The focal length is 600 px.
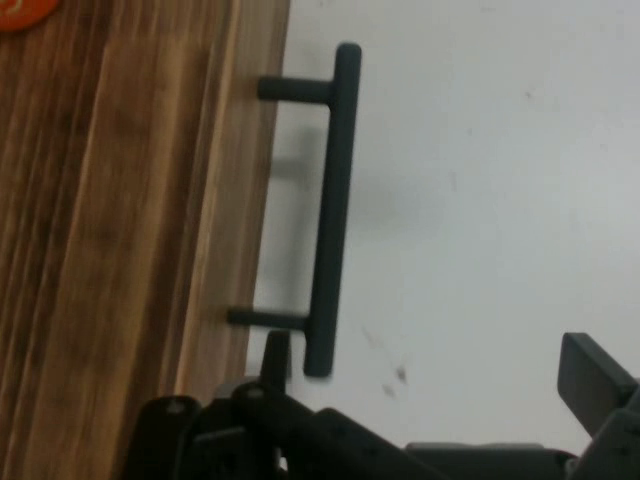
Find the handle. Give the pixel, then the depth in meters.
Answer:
(335,200), 0.312 meters

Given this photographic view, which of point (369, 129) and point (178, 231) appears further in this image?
point (369, 129)

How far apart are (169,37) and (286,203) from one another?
0.480 ft

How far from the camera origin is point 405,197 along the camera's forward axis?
1.268 feet

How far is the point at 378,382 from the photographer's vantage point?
36.2 cm

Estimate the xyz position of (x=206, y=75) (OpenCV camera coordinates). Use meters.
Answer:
(-0.050, -0.072, 0.266)

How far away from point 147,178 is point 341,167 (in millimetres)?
102

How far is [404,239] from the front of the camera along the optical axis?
38.1cm

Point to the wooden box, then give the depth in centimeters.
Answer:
(109, 251), 25.5 centimeters

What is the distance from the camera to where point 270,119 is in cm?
38.2

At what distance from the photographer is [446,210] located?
15.04 inches

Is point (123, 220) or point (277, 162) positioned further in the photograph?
point (277, 162)

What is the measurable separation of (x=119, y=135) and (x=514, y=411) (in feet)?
0.85

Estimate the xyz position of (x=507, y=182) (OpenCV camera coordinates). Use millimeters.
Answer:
(117, -36, 382)

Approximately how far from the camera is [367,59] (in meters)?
0.41

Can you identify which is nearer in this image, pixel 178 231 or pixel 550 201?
pixel 178 231

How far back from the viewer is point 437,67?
40.3 cm

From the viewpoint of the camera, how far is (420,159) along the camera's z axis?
0.39 meters

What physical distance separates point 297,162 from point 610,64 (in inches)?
8.27
